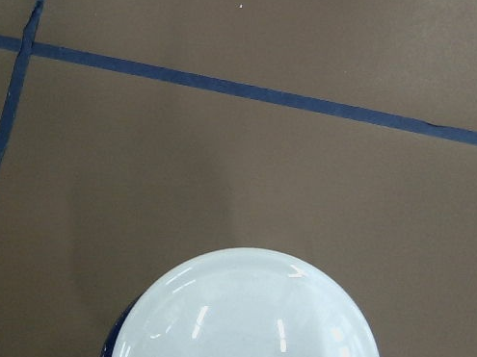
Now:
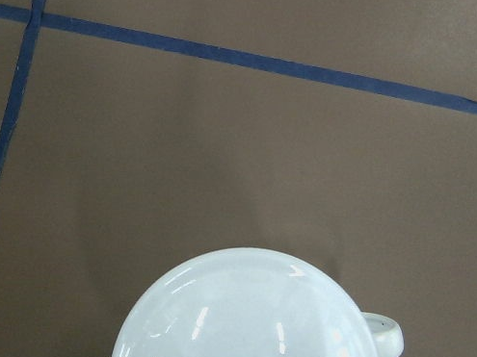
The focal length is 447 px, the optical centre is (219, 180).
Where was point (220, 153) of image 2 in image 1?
[198, 173]
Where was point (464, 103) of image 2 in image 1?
[424, 126]
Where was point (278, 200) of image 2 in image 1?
[252, 216]
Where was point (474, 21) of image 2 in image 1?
[432, 51]
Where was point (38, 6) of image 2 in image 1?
[28, 36]
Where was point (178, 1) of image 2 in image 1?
[160, 32]
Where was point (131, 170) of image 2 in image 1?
[115, 189]
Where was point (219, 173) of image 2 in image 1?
[198, 191]
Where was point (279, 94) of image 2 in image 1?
[254, 118]
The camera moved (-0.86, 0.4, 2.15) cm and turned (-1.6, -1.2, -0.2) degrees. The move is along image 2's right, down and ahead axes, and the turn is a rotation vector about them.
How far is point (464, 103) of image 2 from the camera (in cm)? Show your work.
In image 1: (424, 126)
Lens distortion: small
Corrected for the turn = (424, 126) rotated by (1.6, 1.2, 0.2) degrees = (436, 113)
Parallax in x = 436 - 464 = -28 px
Pixels from centre = 436 - 219 = 217 px
Depth = (focal length * move right - pixels from centre * move ahead) / parallax = (447 * (-0.86) - 217 * 2.15) / (-28) = (-384.42 - 466.55) / (-28) = -850.97 / (-28) = 30.4 cm
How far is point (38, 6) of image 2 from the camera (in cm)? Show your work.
In image 1: (28, 36)
Lens distortion: small
Corrected for the turn = (28, 36) rotated by (1.6, 1.2, 0.2) degrees = (38, 23)
Parallax in y = 23 - 6 = 17 px
Pixels from centre = 23 - 180 = -157 px
Depth = (focal length * move down - pixels from centre * move ahead) / parallax = (447 * 0.4 - (-157) * 2.15) / 17 = (178.8 - (-337.55)) / 17 = 516.35 / 17 = 30.4 cm
